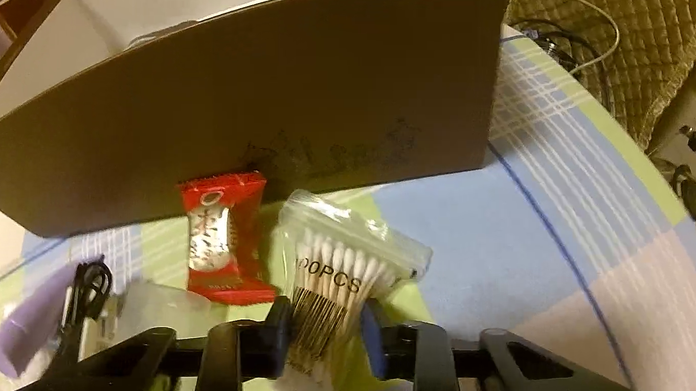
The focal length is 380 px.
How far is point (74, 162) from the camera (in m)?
0.17
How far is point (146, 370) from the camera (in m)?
0.07
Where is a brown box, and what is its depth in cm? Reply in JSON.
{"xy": [368, 82], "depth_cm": 14.1}
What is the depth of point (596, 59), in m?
0.49
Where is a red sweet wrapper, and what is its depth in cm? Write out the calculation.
Pixel: (220, 204)
Opposite edges: (221, 175), (232, 304)
Size in the image = √((232 - 221)² + (304 - 175)²) = 129 px
Real size ≈ 6.6 cm
Distance from the camera = focal length · real size / size in the image = 380 · 6.6 / 129 = 19.4 cm
